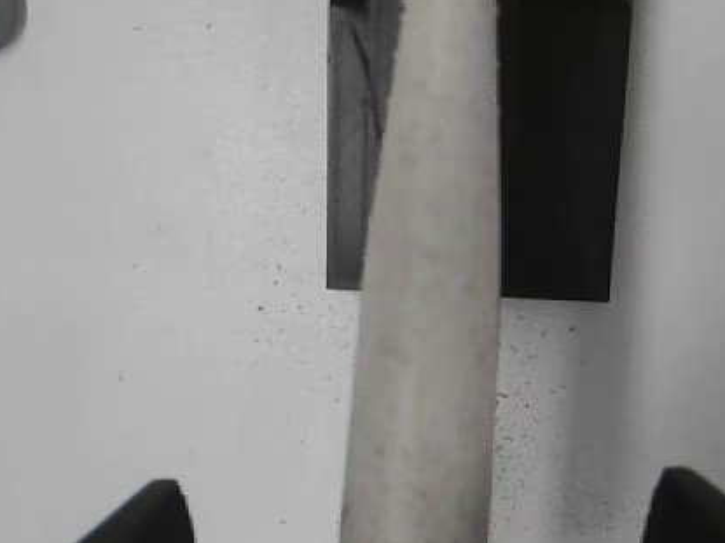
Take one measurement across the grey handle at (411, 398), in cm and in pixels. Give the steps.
Physical size ≈ 1.7 cm
Endpoints: (353, 394), (494, 404)
Apparent size = √((494 - 353)² + (404 - 394)²) = 141 px
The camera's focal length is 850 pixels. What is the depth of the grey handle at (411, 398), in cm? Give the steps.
Depth = focal length · physical size / apparent size = 850 · 1.7 / 141 = 10.2 cm
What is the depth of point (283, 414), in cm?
25.1
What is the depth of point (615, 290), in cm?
23.5
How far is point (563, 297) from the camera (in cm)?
23.3
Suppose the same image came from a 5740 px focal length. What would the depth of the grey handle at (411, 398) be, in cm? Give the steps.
Depth = focal length · physical size / apparent size = 5740 · 1.7 / 141 = 69.2 cm
